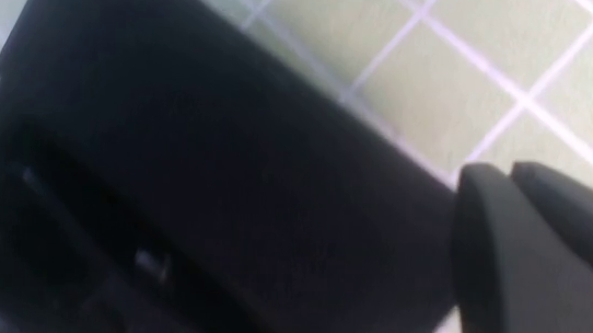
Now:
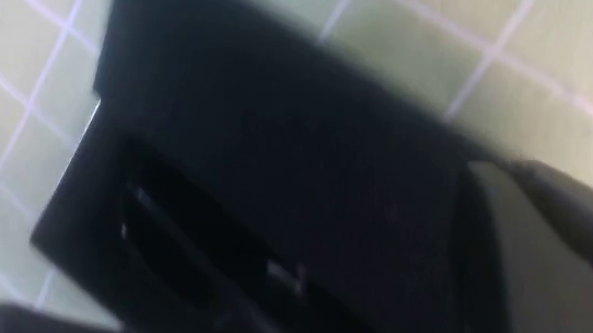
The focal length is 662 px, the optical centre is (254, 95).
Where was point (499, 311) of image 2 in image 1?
on the gripper
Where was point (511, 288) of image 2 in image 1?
on the gripper
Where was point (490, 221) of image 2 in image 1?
on the gripper
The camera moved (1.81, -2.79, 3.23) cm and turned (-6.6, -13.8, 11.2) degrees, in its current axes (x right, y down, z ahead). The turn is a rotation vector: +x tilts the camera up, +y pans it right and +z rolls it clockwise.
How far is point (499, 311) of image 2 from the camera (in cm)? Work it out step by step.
Match in image 1: it moves with the camera, so can't triangulate
Depth ~ 6.5 cm
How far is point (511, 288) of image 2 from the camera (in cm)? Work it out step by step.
Match in image 1: it moves with the camera, so can't triangulate
Depth ~ 7.1 cm
